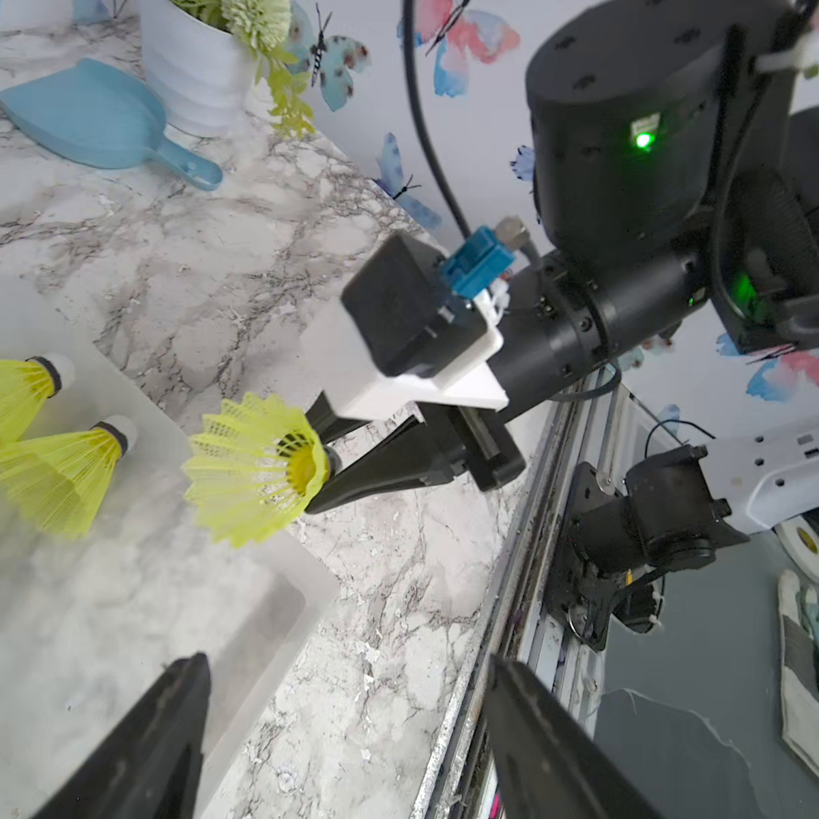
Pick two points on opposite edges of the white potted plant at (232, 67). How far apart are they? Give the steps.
Real size ≈ 15.0 cm
Opposite edges: (144, 68), (288, 67)
Size in pixels = √((288 − 144)² + (68 − 67)²) = 144 px
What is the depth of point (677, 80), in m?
0.121
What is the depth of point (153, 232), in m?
0.435
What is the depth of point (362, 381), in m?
0.130
